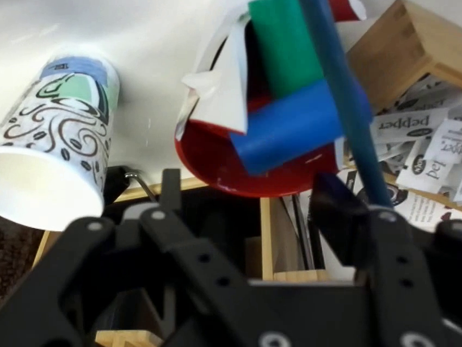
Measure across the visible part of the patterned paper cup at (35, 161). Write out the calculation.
Physical span ≈ 11.7 cm
Edge pixels: (27, 225), (48, 63)
Span in pixels = √((48 - 27)² + (225 - 63)²) = 163 px
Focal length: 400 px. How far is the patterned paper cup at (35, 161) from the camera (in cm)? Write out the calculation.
Depth = focal length · physical span / span in pixels = 400 · 11.7 / 163 = 28.7 cm
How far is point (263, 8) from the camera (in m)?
0.194
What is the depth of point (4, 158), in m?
0.254
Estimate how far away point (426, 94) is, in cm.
23.1
